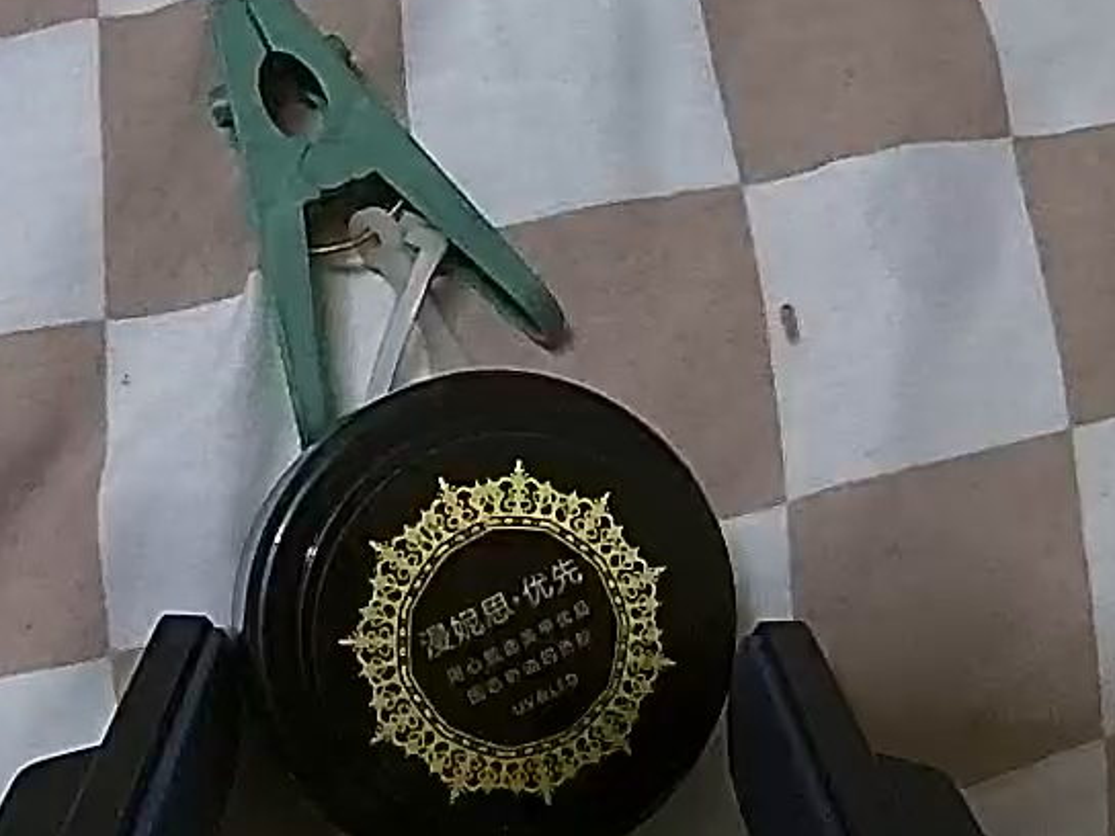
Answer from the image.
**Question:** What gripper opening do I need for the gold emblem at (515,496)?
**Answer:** Roughly 2.8 cm.

